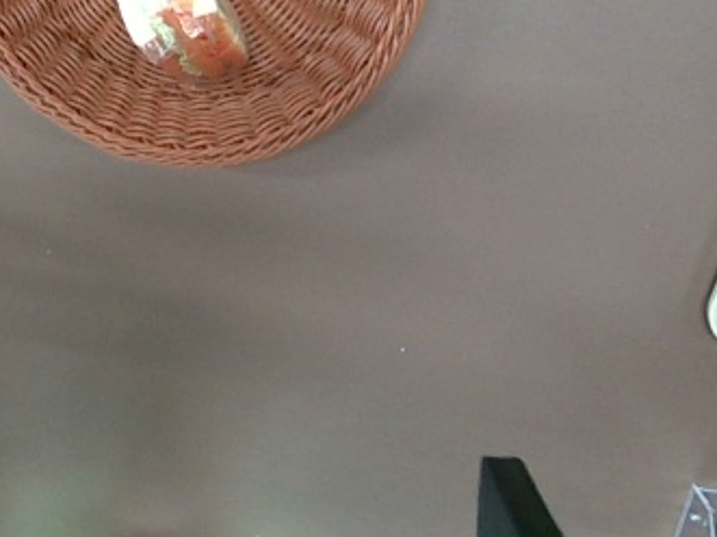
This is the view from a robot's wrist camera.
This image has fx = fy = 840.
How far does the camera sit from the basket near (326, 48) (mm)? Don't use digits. Five hundred thirty-four millimetres
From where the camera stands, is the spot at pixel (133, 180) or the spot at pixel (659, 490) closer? The spot at pixel (133, 180)
